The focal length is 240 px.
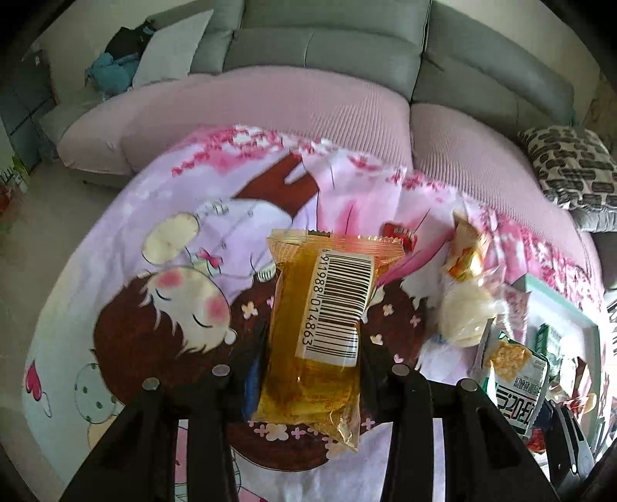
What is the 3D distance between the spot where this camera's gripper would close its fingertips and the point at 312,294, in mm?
41

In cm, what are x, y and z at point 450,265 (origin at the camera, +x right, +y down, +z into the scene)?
(14.3, -0.1, 20.6)

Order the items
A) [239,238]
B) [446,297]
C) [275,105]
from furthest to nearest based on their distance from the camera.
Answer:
1. [275,105]
2. [239,238]
3. [446,297]

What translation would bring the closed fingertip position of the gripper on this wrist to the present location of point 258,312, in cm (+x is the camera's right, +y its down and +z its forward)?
(-4.0, 0.4, 6.2)

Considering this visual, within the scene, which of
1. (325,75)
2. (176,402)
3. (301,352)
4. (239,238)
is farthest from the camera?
(325,75)

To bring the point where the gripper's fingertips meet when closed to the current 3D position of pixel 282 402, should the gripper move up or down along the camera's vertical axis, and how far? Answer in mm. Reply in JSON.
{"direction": "down", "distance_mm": 26}

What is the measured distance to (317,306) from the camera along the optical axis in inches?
3.71

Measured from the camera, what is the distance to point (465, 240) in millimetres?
212

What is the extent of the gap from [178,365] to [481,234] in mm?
323

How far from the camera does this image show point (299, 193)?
255 mm

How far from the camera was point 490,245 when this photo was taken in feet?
0.822

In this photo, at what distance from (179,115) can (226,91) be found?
5.91 inches

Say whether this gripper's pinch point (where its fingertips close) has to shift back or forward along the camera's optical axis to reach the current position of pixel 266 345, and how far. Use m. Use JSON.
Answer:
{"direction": "back", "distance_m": 0.031}

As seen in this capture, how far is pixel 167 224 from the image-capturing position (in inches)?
8.70

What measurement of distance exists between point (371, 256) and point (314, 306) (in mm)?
34

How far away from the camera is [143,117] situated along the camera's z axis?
468 mm

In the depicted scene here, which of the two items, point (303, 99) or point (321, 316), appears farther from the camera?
point (303, 99)

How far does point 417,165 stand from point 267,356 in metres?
0.447

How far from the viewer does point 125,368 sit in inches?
5.77

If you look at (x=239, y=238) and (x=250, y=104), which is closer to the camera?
(x=239, y=238)

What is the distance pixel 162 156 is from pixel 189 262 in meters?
0.229

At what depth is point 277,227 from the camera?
0.746ft

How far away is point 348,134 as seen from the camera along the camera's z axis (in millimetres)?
384

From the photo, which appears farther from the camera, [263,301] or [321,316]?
[263,301]

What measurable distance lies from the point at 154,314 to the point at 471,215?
0.404m

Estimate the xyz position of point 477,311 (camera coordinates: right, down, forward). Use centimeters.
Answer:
(13.9, 3.7, 15.5)

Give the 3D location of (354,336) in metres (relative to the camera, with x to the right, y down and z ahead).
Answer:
(0.019, 0.028, 0.089)
